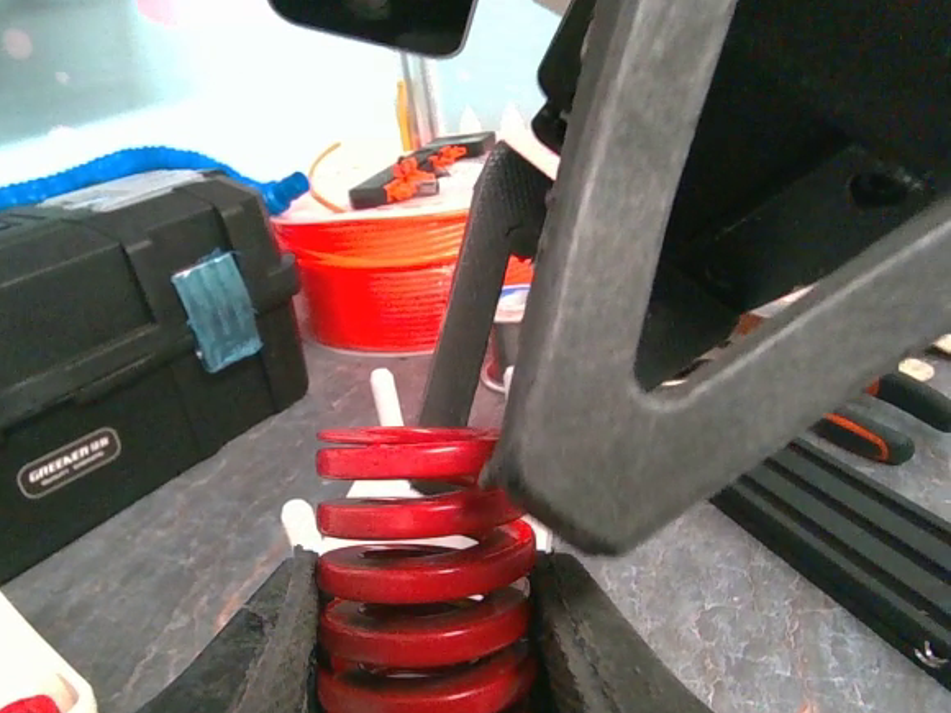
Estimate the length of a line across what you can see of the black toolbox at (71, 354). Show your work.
True span ≈ 21.8 cm
Edges: (28, 208), (118, 510)
Span in the image = √((118 - 28)² + (510 - 208)²) = 315 px
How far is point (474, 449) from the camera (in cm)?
8.5
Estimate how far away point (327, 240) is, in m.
0.534
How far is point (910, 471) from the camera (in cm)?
33.9
